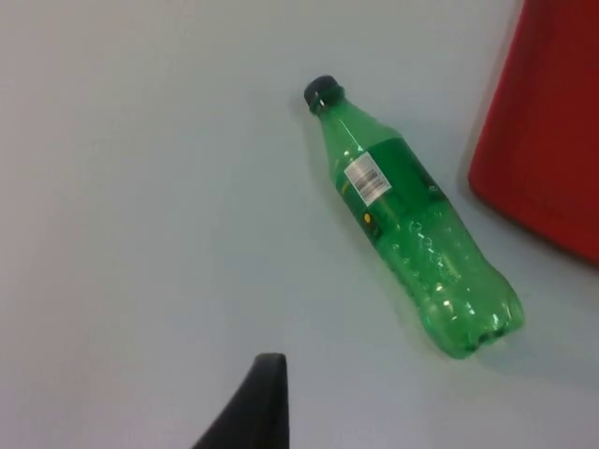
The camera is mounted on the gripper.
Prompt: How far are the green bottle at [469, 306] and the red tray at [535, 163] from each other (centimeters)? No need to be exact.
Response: around 19 cm

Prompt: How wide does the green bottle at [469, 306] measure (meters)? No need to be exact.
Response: around 0.06 m

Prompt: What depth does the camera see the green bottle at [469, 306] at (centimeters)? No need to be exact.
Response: around 35 cm

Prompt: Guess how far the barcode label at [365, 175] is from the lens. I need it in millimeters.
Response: around 385 mm

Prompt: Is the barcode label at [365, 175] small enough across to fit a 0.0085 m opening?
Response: no

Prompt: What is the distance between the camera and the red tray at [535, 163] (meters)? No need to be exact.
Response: around 0.48 m

